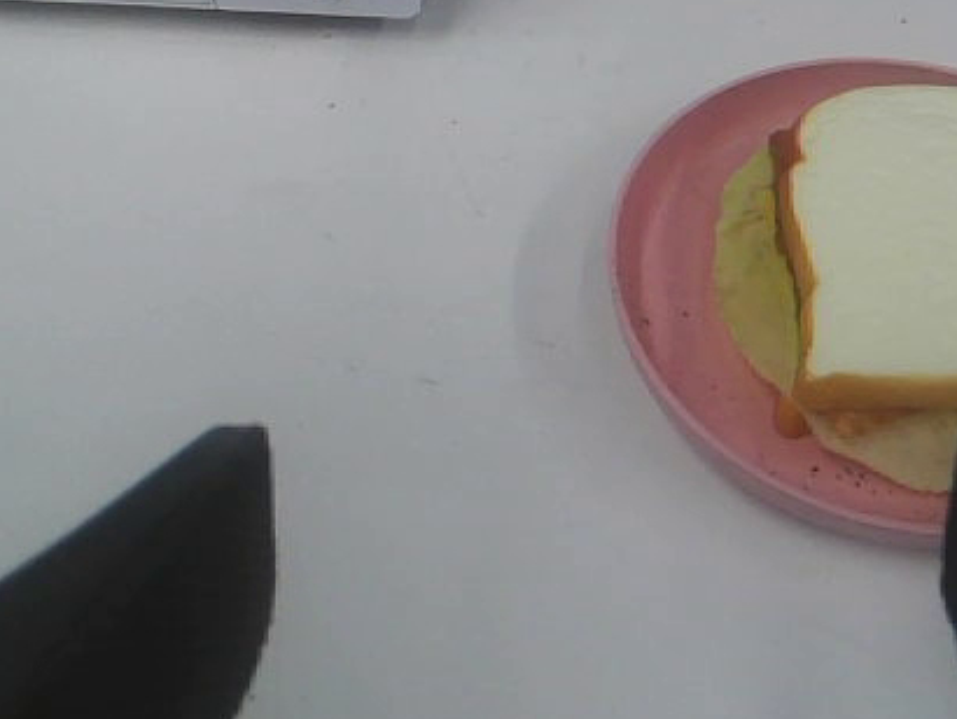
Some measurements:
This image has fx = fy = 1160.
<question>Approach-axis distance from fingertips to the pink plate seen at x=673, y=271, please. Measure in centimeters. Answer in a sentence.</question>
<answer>Ignoring sideways offset, the pink plate seen at x=673, y=271 is ahead of the fingertips along the tool axis by 30.1cm.</answer>
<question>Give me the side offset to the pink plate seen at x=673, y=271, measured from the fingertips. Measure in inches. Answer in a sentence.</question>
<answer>The sideways correction needed to align the end effector with the pink plate seen at x=673, y=271 is 1.2in right.</answer>
